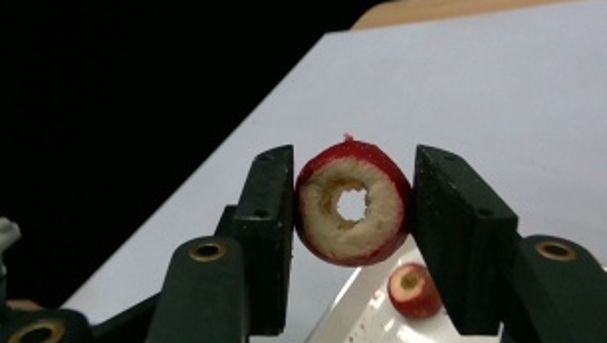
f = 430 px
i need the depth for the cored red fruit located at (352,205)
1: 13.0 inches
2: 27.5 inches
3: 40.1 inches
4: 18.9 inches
1

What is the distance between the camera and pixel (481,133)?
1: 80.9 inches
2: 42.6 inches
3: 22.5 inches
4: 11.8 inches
4

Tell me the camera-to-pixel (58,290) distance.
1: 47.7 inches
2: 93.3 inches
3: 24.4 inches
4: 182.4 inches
1

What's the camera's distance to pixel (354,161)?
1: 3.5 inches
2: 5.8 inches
1

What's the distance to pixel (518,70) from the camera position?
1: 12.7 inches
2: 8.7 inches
1

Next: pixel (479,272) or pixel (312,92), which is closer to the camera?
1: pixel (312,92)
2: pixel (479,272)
2

